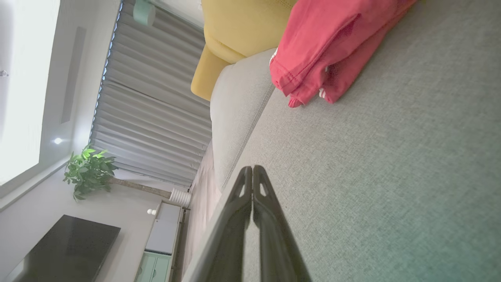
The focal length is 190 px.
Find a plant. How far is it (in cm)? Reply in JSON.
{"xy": [91, 167], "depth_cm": 290.5}
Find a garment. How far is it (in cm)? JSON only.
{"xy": [338, 28], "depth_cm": 15.2}
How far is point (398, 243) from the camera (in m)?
0.115
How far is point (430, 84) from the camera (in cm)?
12.6
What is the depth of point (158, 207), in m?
2.904
